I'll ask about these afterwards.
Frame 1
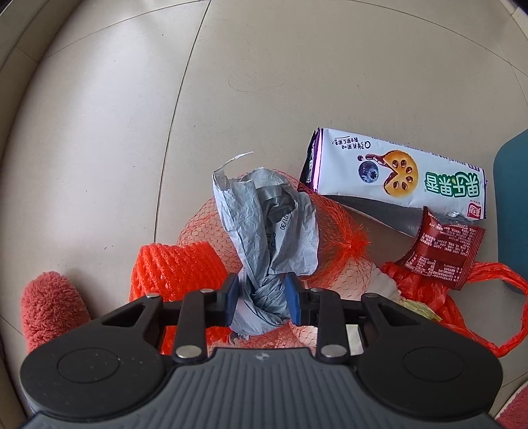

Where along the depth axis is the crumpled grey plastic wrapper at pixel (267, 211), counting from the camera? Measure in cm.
I'd say 14.0 centimetres.
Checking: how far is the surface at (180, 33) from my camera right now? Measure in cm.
Roughly 26.5 centimetres.
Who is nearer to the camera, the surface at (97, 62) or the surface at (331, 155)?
Looks like the surface at (331, 155).
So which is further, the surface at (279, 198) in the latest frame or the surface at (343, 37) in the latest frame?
My answer is the surface at (343, 37) in the latest frame.
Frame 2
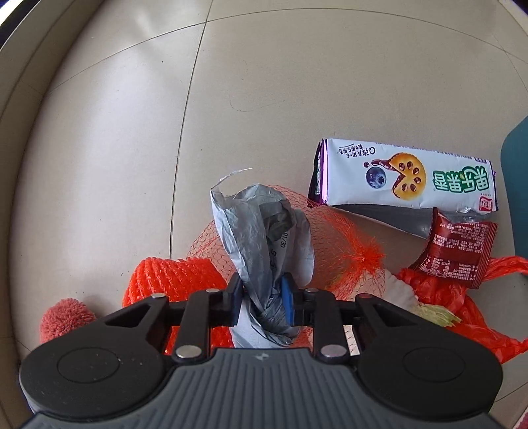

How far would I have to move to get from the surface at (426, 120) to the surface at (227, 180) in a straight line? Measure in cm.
About 23.8 centimetres, straight-line.
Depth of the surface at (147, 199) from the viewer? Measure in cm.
26.2 centimetres from the camera.
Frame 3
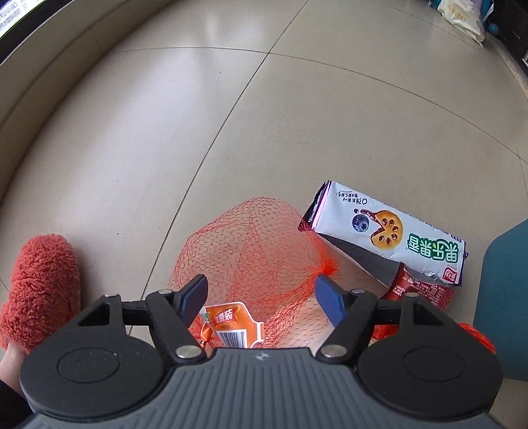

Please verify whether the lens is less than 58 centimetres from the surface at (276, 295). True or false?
True.
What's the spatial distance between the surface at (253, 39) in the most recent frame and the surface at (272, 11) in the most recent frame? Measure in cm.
About 18.1 centimetres apart.
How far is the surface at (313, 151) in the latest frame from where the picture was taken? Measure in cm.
It's 30.5 centimetres away.
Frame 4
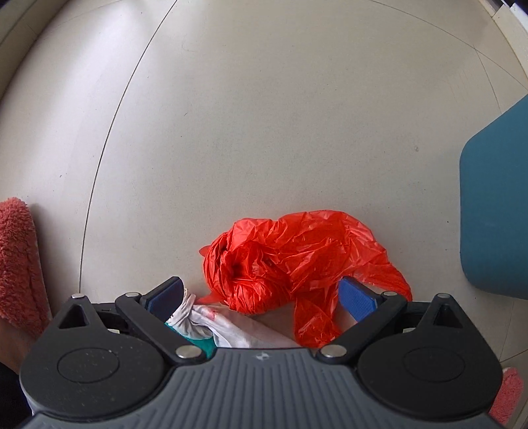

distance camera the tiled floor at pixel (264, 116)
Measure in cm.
Close to 24.1 centimetres.
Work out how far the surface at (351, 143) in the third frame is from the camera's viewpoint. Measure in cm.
Estimated at 30.8 centimetres.
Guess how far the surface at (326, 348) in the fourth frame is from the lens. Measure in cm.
It's roughly 6.0 centimetres from the lens.
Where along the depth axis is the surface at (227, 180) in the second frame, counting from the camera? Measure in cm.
24.9 centimetres, roughly.
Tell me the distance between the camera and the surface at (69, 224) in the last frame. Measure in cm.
The depth is 23.1 centimetres.
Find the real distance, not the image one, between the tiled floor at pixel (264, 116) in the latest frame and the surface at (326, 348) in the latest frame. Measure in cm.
Roughly 23.1 centimetres.
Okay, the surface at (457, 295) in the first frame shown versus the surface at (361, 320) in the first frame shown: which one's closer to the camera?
The surface at (361, 320) in the first frame shown sits closer.
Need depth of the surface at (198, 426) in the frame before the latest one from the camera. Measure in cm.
I'd say 3.4 centimetres.
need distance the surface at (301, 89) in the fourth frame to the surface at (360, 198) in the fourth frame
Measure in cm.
That's roughly 13.5 centimetres.
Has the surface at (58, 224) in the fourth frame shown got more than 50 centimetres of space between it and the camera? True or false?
False.
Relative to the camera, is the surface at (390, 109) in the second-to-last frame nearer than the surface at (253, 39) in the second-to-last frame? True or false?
True.
